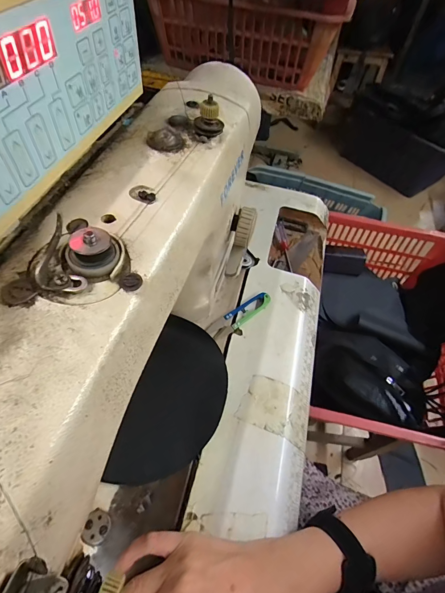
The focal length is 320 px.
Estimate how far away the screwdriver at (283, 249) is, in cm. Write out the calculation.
Opposite edges: (277, 221), (291, 272)
True span across the line of sight ≈ 8.8 cm
Span in pixels = √((291 − 277)² + (272 − 221)²) = 53 px
Depth = focal length × true span ÷ span in pixels = 320 × 8.8 ÷ 53 = 53.1 cm
